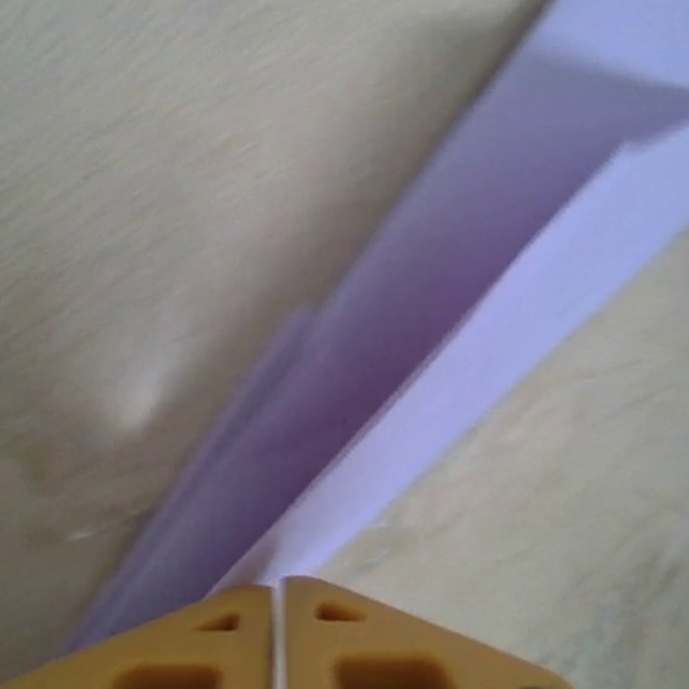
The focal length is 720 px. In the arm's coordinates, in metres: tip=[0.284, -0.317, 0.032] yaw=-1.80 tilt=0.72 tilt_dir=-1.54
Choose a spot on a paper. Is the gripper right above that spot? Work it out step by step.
Paper: pixel (600, 143)
Where the gripper would land: (215, 567)
Gap right in the image ≈ 0.091 m
Gap up in the image ≈ 0.059 m
Image right, in the arm's axes = (cos(yaw), sin(yaw)) = (cos(-1.80), sin(-1.80)) = (-0.227, -0.974)
Image up, in the arm's axes = (-sin(yaw), cos(yaw)) = (0.974, -0.227)
Move = gap right × image right + gap up × image up = 0.091 × (-0.227, -0.974) + 0.059 × (0.974, -0.227) = (0.037, -0.102) m
New position = tip + move = (0.284, -0.317) + (0.037, -0.102) = (0.321, -0.419) m
Length of the move = √(0.037² + (-0.102)²) = 0.109 m
Lined up (within 0.02 m)? 0.109 ≥ 0.02, so no
